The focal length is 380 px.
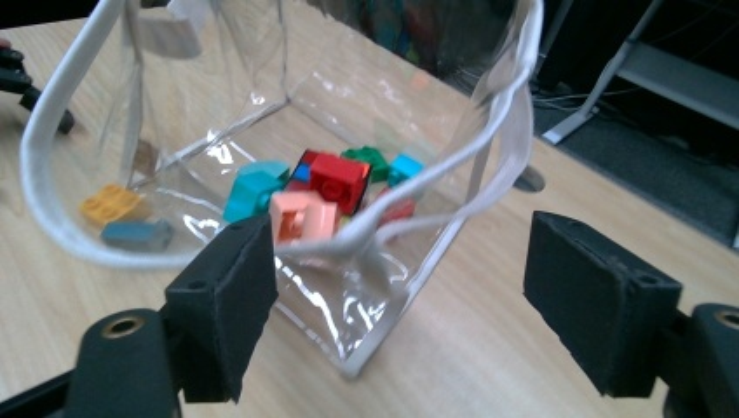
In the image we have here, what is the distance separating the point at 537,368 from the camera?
268 millimetres

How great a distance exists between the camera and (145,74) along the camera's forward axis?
229mm

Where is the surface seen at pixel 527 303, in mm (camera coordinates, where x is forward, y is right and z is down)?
(303, 127, 76)

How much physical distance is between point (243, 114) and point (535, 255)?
376 millimetres

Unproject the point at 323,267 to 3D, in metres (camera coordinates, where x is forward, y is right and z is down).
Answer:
(0.297, -0.036, 0.046)

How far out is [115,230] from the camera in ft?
0.842

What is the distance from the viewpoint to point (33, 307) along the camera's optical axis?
0.795 feet

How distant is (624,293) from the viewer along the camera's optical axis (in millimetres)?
66

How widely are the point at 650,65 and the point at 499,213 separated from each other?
163.5 cm

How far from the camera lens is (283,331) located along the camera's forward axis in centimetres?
25.8

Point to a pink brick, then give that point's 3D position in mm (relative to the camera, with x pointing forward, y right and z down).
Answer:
(300, 218), at (228, -41, 6)

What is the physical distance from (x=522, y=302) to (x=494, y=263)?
38 mm

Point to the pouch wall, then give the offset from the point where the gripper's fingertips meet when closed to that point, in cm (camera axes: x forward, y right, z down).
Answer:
(366, 314), offset (16.3, -1.0, 7.0)

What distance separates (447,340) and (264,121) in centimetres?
28.7

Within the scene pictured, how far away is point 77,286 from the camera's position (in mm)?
256

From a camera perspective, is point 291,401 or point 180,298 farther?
point 291,401

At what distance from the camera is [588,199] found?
40.3cm

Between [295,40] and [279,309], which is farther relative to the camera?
[295,40]

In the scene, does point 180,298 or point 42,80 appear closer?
point 180,298

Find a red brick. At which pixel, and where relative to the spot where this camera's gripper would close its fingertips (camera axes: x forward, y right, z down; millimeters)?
[338,178], offset (128, -28, -26)
